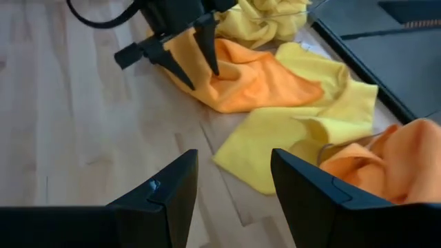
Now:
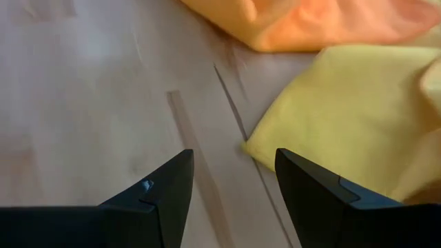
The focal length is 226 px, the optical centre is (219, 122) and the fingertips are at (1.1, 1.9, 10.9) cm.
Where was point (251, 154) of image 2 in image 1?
[216, 163]
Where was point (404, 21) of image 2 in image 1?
[303, 93]
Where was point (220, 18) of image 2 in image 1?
[202, 97]
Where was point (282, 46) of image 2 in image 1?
[234, 109]
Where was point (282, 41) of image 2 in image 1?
[234, 107]
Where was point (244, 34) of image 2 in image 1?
[213, 104]
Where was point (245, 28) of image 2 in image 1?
[214, 101]
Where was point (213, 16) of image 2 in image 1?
[200, 97]
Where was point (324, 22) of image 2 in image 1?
[258, 97]
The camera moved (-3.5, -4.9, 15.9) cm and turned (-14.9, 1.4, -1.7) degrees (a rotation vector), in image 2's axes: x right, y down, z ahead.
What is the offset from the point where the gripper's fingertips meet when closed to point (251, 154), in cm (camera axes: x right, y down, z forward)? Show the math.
In image 1: (216, 163)
Lens distortion: small
With the camera's turn undone = (216, 163) rotated by (14.9, -1.4, 1.7) degrees = (210, 104)
Disparity in y = 104 − 154 = -50 px
Pixels from centre = 104 − 122 = -18 px
Depth = (focal length × move down − pixels from centre × move ahead) ÷ disparity = (226 × (-4.9) − (-18) × 15.9) ÷ (-50) = (-1107.4 − (-286.2)) ÷ (-50) = -821.2 ÷ (-50) = 16.4 cm
Right of the camera = (x − centre x) × depth ÷ focal length = (251 − 219) × 16.4 ÷ 226 = 2.3 cm
Down from the camera = (y − centre y) × depth ÷ focal length = (154 − 122) × 16.4 ÷ 226 = 2.3 cm
From the fingertips = (right, down, depth) − fingertips = (2.3, 2.3, 16.4) − (1.1, 1.9, 10.9) = (1.2, 0.4, 5.5) cm
Would the fingertips close on that exact spot? no
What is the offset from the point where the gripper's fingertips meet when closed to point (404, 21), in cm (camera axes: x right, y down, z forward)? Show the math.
In image 1: (303, 93)
Lens distortion: small
With the camera's turn undone = (303, 93) rotated by (14.9, -1.4, 1.7) degrees = (304, 33)
Disparity in x = 304 − 404 = -100 px
Pixels from centre = 304 − 219 = 85 px
Depth = (focal length × move right − pixels from centre × move ahead) ÷ disparity = (226 × (-3.5) − 85 × 15.9) ÷ (-100) = (-791 − 1351.5) ÷ (-100) = -2142.5 ÷ (-100) = 21.4 cm
Right of the camera ≈ 17.8 cm
Down from the camera ≈ -9.7 cm
From the fingertips = (right, down, depth) − fingertips = (17.8, -9.7, 21.4) − (1.1, 1.9, 10.9) = (16.7, -11.6, 10.5) cm
Would the fingertips close on that exact spot? no
